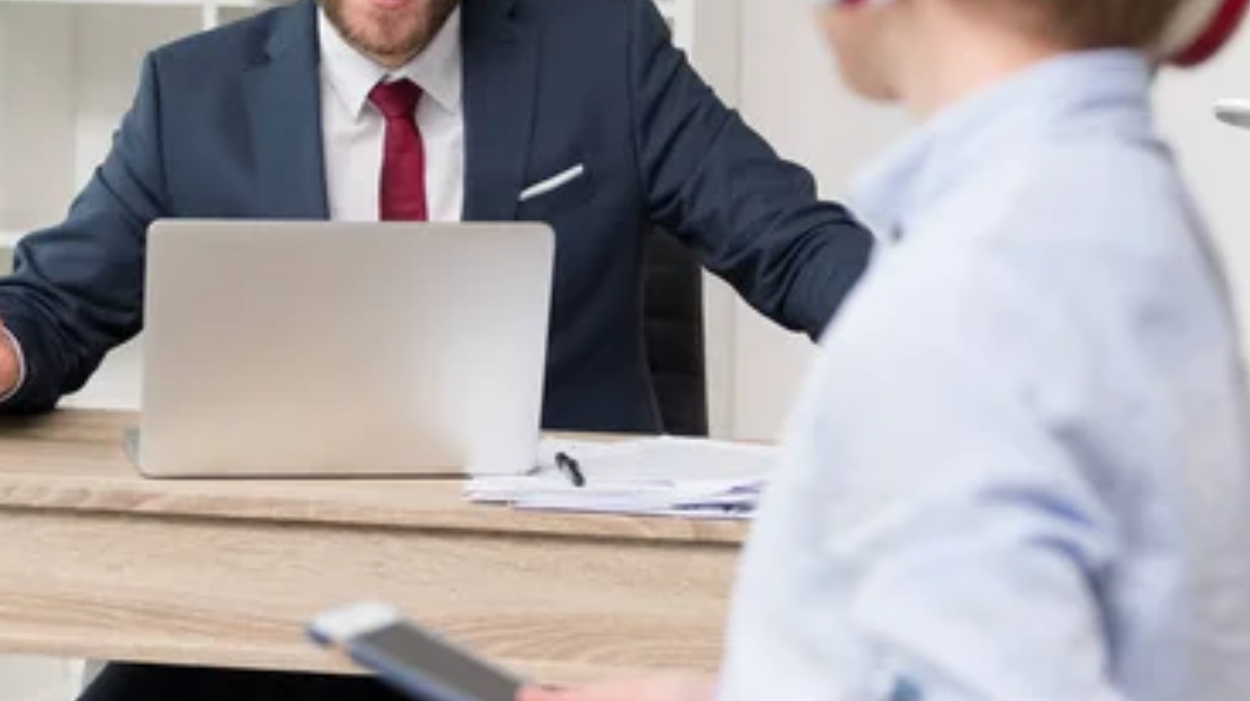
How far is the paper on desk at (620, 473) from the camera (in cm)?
221.7
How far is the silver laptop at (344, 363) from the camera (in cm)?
219.5
